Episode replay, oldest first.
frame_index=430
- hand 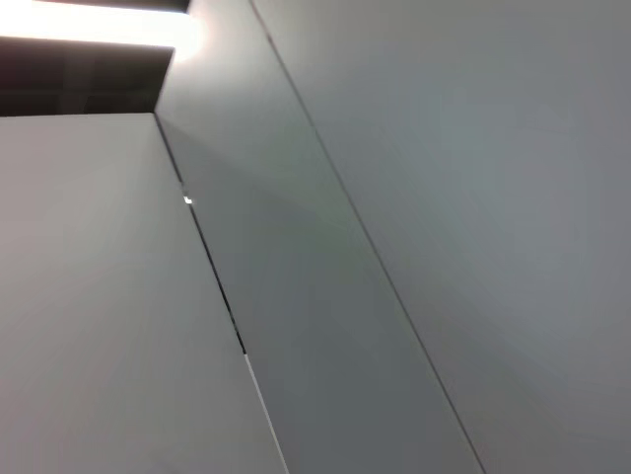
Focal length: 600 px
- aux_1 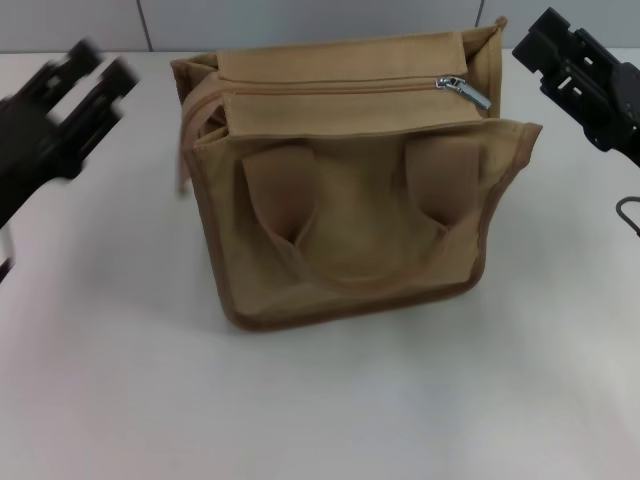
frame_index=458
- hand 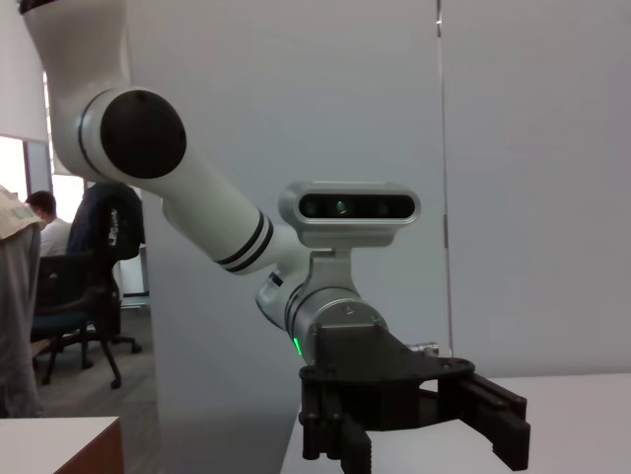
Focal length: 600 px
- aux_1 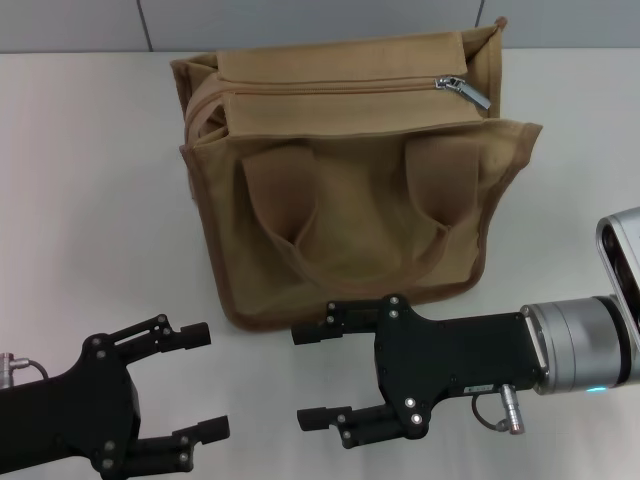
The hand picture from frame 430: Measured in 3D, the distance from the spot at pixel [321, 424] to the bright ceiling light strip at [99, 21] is 660 millimetres.
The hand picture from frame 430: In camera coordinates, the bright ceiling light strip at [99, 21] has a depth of 877 millimetres.
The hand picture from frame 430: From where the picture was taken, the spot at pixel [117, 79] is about 2474 millimetres away.
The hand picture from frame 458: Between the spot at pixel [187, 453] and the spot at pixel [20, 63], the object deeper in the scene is the spot at pixel [20, 63].
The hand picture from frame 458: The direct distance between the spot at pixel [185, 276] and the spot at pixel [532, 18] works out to 544 millimetres.
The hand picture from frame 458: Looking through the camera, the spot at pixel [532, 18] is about 732 millimetres away.
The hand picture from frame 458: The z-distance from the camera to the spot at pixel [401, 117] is 755 millimetres.
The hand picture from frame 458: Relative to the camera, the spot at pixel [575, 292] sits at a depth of 756 millimetres.
